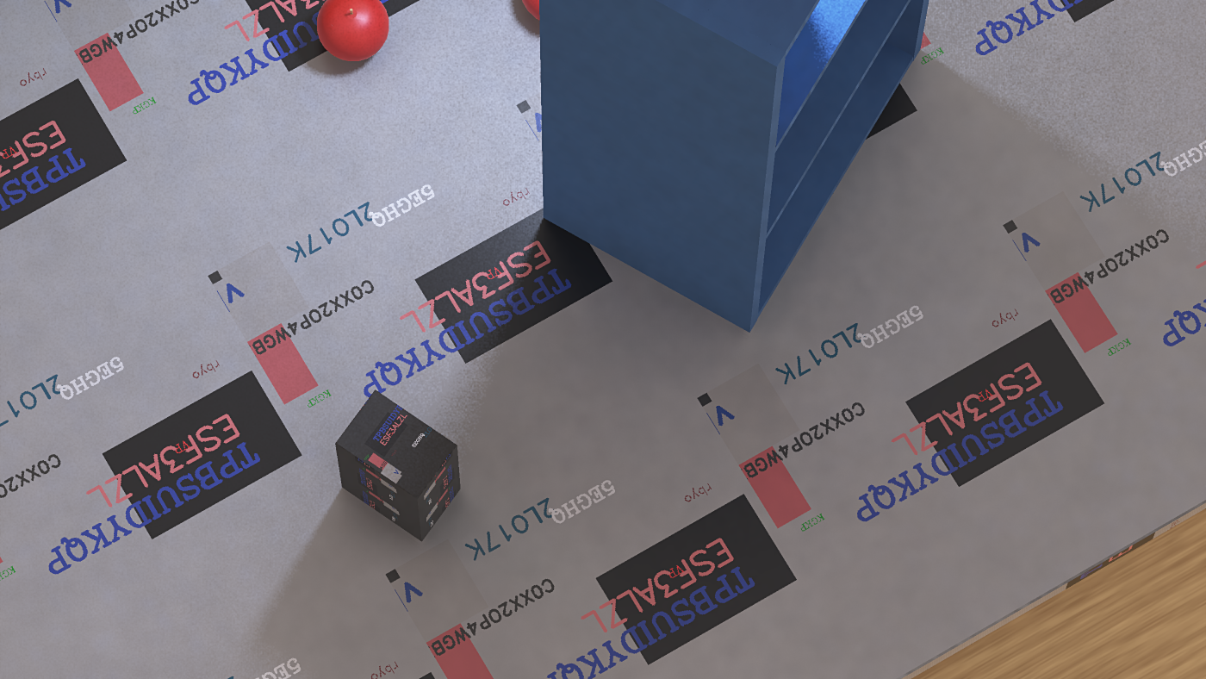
viewer distance to the box at (398, 465)	16 feet.
true distance point (227, 16) to the box at (398, 465)	2 feet.
camera-to-point (724, 278) distance	16 feet.
point (294, 52) distance from lens	17 feet.
point (702, 272) distance to camera	16 feet.
point (873, 64) depth from viewpoint	17 feet.
distance camera to point (227, 16)	17 feet.
point (163, 273) depth	17 feet.
